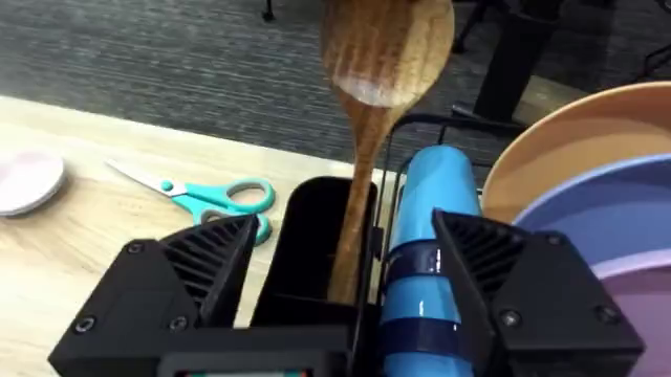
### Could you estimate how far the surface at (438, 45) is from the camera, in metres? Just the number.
0.208

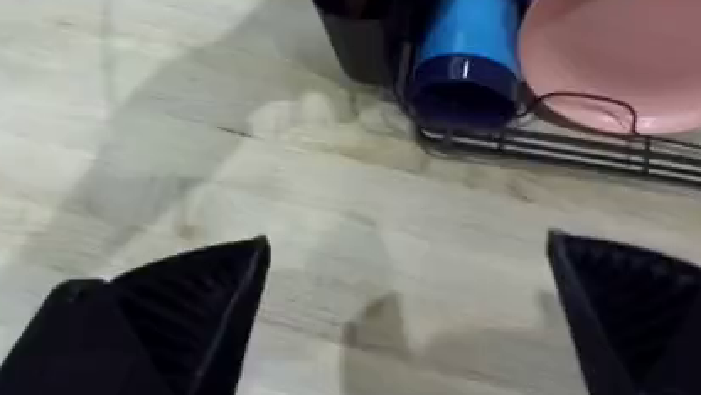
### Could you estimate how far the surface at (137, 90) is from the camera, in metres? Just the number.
0.509

